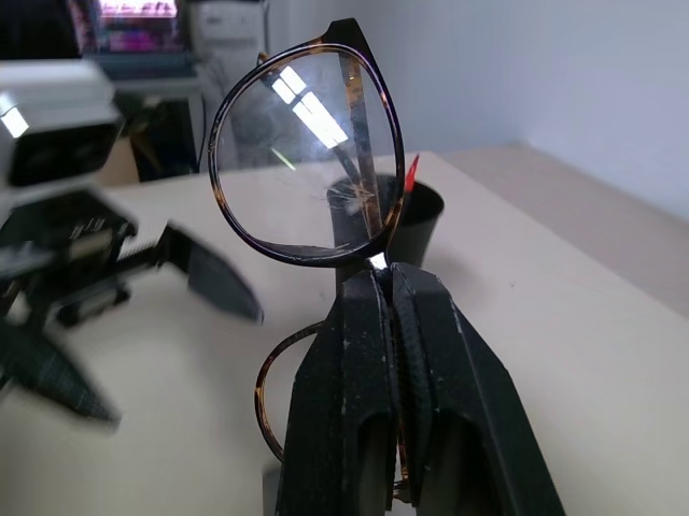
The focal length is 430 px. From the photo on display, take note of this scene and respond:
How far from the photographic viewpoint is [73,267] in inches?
7.98

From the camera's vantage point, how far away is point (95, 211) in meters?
0.201

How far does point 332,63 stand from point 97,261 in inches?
6.17

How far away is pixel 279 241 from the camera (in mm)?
137

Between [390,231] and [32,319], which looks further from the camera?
[32,319]

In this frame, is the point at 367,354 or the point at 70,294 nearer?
the point at 367,354

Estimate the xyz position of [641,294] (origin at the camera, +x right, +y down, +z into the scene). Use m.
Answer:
(0.282, 0.034, 0.395)

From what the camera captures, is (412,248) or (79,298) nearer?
(79,298)

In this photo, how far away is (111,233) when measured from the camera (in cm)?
20.4

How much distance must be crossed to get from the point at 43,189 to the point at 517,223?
0.465 meters

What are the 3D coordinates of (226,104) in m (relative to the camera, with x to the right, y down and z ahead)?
(-0.041, -0.056, 0.153)

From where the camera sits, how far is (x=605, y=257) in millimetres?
446

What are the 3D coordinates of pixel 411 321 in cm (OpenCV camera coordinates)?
(1.2, 1.1, 7.2)

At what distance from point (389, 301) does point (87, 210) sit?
176mm

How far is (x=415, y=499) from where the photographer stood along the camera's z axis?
67 millimetres

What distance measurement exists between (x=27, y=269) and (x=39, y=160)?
1.89 inches

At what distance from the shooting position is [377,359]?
0.211 feet

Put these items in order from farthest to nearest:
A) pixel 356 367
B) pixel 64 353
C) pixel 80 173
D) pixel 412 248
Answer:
pixel 412 248
pixel 80 173
pixel 64 353
pixel 356 367

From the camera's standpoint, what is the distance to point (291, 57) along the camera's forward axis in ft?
0.457

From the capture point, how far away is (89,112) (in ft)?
0.570

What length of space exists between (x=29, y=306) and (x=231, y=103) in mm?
133

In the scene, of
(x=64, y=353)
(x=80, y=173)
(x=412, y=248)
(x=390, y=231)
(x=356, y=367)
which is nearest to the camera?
(x=356, y=367)

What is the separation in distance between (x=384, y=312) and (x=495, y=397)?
2.2 cm
